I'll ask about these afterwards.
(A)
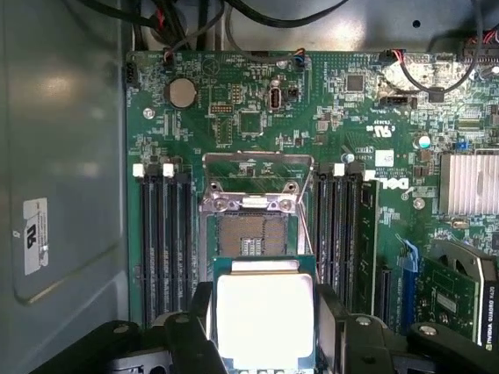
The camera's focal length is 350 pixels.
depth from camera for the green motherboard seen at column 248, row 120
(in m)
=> 0.250
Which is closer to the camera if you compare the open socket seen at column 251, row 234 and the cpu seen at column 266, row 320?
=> cpu
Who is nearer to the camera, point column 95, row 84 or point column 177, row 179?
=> point column 95, row 84
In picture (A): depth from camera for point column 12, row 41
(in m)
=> 0.126
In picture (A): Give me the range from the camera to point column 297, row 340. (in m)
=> 0.132
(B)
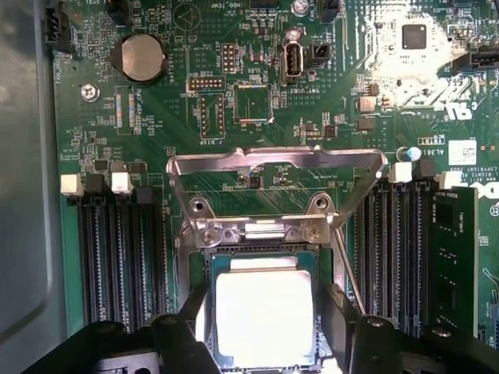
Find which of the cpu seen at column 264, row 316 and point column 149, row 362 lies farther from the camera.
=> cpu seen at column 264, row 316
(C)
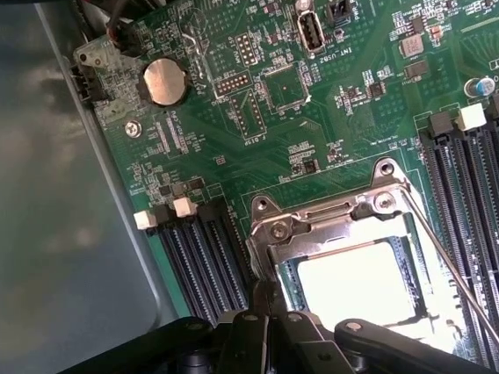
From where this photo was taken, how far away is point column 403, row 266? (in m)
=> 0.152
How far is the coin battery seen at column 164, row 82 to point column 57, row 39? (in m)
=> 0.056
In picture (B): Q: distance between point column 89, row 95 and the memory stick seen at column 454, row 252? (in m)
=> 0.171
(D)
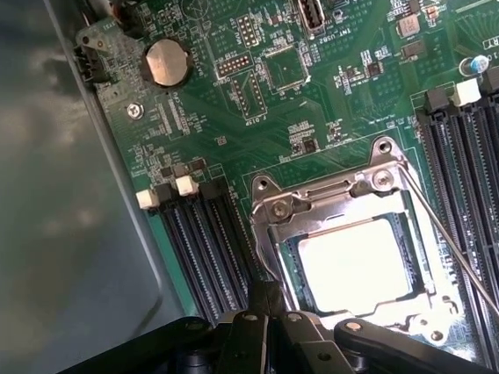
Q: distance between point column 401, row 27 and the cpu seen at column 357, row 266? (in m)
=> 0.103
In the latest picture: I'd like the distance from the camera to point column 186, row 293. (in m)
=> 0.183
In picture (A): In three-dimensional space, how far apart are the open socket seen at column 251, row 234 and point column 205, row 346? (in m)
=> 0.162
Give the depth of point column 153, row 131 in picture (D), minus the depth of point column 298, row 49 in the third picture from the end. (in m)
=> 0.024
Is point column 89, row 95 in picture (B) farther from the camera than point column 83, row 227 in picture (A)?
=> No
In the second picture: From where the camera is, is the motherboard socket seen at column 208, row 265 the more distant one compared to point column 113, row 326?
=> Yes
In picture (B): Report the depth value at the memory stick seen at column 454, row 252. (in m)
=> 0.143
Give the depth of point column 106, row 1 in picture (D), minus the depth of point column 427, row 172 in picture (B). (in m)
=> 0.029
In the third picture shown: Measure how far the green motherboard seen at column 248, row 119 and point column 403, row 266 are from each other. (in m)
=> 0.093
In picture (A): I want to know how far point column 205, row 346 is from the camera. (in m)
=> 0.088
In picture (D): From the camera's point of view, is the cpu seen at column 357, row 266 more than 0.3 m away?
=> No
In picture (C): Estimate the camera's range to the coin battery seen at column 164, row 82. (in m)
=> 0.151
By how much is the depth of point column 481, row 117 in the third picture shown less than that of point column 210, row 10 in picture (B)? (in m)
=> 0.033
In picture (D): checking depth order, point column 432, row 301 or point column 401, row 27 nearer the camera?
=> point column 401, row 27
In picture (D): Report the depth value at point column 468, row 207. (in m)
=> 0.151
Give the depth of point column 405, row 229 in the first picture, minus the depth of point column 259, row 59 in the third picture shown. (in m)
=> 0.111
